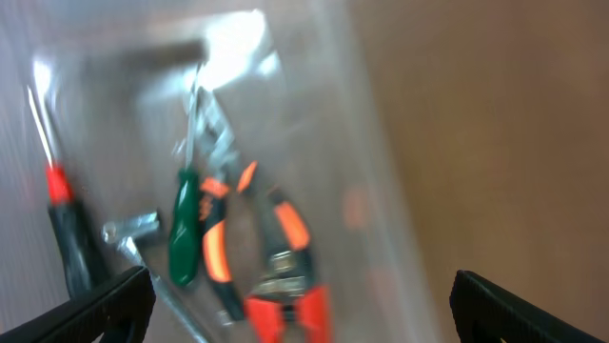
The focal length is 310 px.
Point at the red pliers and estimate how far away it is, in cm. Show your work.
Pixel: (286, 299)
Endpoints: (202, 235), (293, 206)
Apparent size = sqrt((293 - 202)^2 + (235 - 206)^2) = 96 px
Physical size: about 5.6 cm
Depth = focal length * physical size / apparent size = 310 * 5.6 / 96 = 18.1 cm
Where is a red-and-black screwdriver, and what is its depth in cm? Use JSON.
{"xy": [86, 270], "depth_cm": 17.1}
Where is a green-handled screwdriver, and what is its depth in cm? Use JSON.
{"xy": [185, 237], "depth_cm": 17.4}
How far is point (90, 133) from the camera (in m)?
0.188
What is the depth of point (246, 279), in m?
0.191
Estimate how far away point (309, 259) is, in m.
0.183
